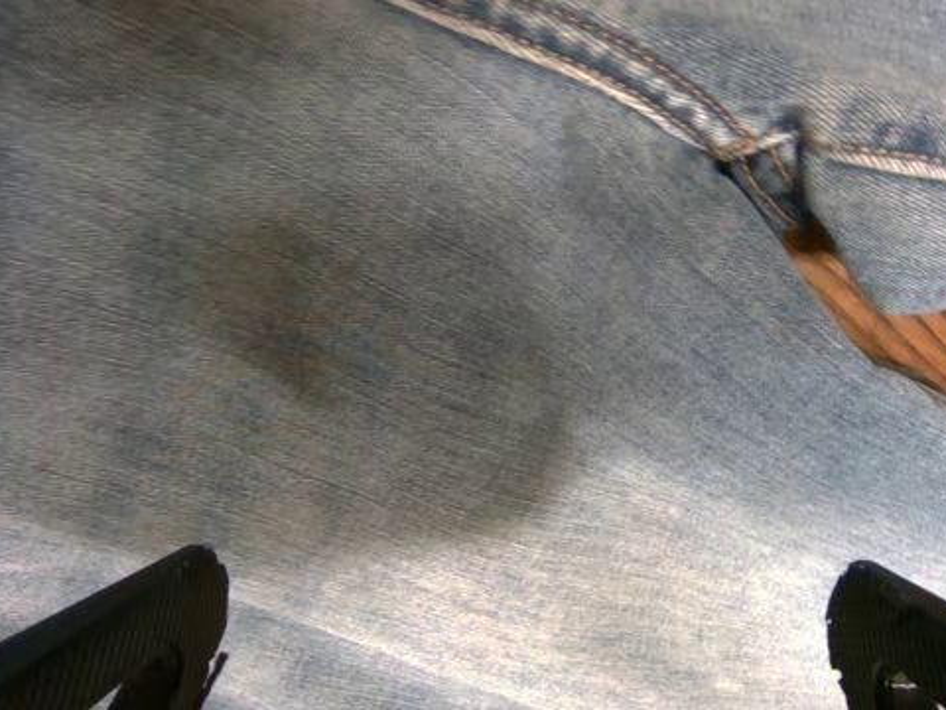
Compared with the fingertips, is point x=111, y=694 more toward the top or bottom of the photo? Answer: Point x=111, y=694 is closer to the bottom edge than the fingertips.
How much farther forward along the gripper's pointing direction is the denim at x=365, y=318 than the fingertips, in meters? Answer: Around 0.051 m to go.
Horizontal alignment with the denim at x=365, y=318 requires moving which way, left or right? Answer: Left, judging by the image.
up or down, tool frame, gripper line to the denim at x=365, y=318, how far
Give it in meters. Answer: Go 0.021 m up.
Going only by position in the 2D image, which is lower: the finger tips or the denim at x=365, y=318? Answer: In the 2D image, the finger tips appear lower than the denim at x=365, y=318.
